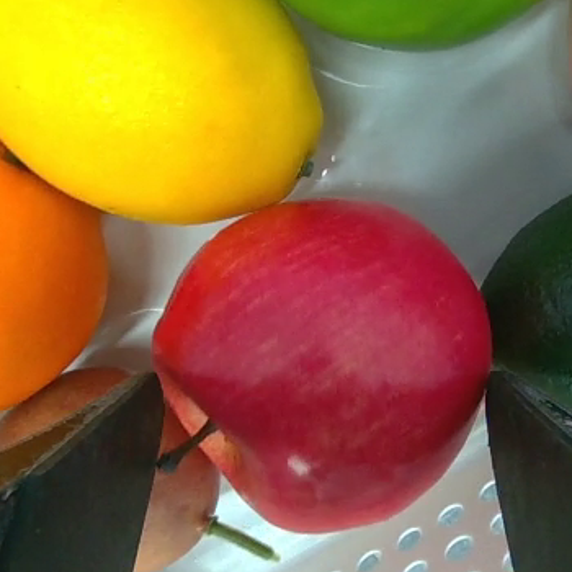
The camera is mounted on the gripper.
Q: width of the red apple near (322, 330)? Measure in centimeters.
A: About 7.1 cm across.
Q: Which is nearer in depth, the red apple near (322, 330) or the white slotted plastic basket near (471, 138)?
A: It's the red apple.
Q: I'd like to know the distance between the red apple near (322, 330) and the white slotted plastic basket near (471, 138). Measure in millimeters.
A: 89 mm
